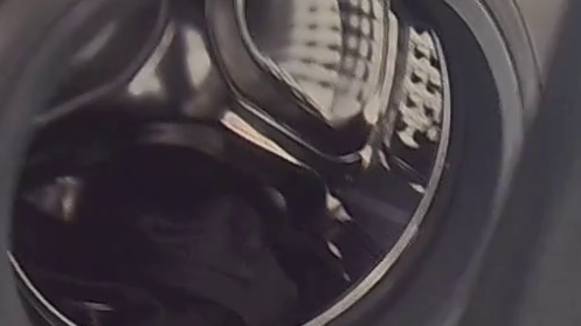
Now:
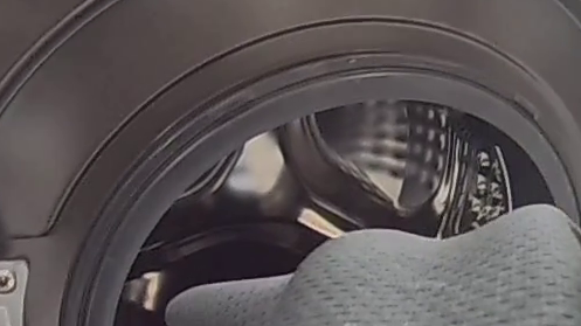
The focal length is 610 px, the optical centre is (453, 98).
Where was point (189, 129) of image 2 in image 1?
out of view
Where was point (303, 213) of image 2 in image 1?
[227, 115]
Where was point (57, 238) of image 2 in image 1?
out of view
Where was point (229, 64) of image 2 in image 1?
out of view
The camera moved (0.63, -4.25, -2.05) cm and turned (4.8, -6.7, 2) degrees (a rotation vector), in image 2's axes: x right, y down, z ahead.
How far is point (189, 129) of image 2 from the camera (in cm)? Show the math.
Match in image 1: out of view, so can't triangulate
Depth ≈ 26.0 cm
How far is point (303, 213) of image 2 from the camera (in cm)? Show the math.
Match in image 1: (227, 115)
Lens distortion: too large to triangulate
Depth ≈ 59.4 cm
